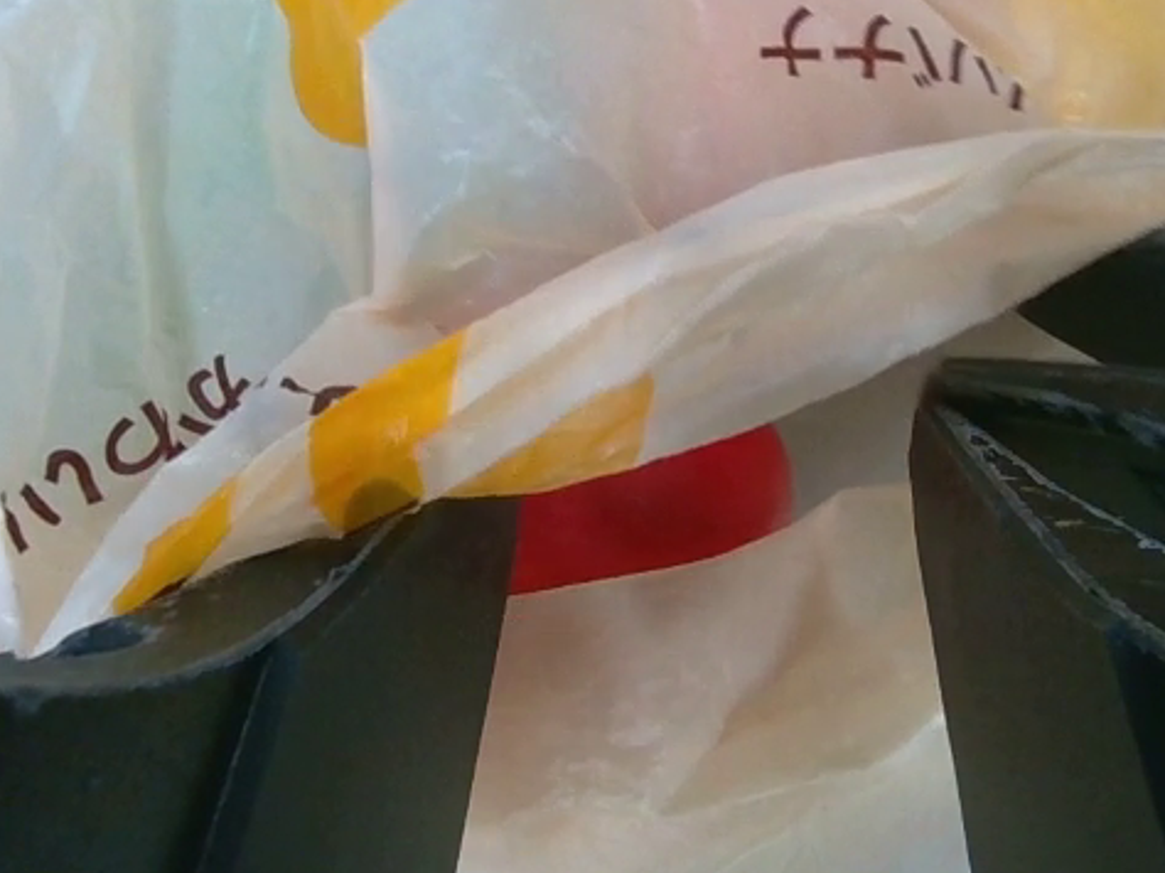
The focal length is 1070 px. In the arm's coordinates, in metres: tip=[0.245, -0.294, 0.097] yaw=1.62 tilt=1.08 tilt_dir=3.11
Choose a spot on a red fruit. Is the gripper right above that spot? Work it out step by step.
Red fruit: at (664, 515)
Spot straight below the gripper: (715, 435)
Error right in the image ≈ -0.007 m
Error up in the image ≈ -0.011 m
Image right, in the arm's axes = (cos(yaw), sin(yaw)) = (cos(1.62), sin(1.62)) = (-0.049, 0.999)
Image up, in the arm's axes = (-sin(yaw), cos(yaw)) = (-0.999, -0.049)
Move = error right × image right + error up × image up = -0.007 × (-0.049, 0.999) + (-0.011) × (-0.999, -0.049) = (0.011, -0.006) m
Target = tip + move = (0.245, -0.294) + (0.011, -0.006) = (0.256, -0.300) m
Distance to move = √(0.011² + (-0.006)²) = 0.013 m
Lined up (within 0.02 m)? 0.013 < 0.02, so yes
